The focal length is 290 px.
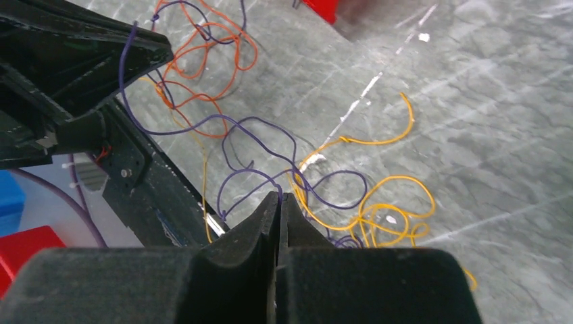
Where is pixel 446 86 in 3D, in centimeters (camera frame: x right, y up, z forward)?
(11.2, 5.4, 21.1)

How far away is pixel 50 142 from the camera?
17.6 cm

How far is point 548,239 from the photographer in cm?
19.5

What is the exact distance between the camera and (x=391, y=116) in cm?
23.1

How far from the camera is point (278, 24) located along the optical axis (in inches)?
10.46

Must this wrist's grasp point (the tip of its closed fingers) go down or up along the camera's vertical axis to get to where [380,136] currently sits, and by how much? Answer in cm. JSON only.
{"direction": "up", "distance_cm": 3.8}

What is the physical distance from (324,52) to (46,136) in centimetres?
20.5

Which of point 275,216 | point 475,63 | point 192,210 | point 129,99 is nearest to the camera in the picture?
point 275,216

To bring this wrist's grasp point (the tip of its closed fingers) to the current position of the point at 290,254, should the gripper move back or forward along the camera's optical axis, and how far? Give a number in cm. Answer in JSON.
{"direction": "back", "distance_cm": 11.6}

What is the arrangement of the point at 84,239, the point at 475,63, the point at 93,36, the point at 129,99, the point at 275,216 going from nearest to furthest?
the point at 275,216
the point at 93,36
the point at 475,63
the point at 129,99
the point at 84,239

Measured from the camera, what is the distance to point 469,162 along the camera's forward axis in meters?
0.210

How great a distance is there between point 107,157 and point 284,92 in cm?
27.3

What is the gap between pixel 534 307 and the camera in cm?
20.3

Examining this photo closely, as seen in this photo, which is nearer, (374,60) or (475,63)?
(475,63)

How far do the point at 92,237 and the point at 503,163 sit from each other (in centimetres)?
52.8

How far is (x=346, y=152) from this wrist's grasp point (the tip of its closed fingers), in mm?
117

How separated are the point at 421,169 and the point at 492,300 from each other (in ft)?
0.356

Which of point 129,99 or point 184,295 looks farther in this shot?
point 129,99

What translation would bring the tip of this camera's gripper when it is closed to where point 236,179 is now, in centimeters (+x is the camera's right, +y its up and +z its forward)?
(-5.2, -0.1, 15.9)

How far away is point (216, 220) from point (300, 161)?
0.419ft

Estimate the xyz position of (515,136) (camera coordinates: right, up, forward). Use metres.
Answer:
(0.151, 0.016, 0.196)

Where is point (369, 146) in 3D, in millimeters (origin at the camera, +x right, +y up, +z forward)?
(64, 11, 241)

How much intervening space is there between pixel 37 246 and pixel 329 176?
19.39 inches

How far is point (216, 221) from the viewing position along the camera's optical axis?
329mm

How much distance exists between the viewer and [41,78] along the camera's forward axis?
0.168 meters

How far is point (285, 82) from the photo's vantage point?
0.884 ft

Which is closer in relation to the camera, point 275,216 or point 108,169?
point 275,216
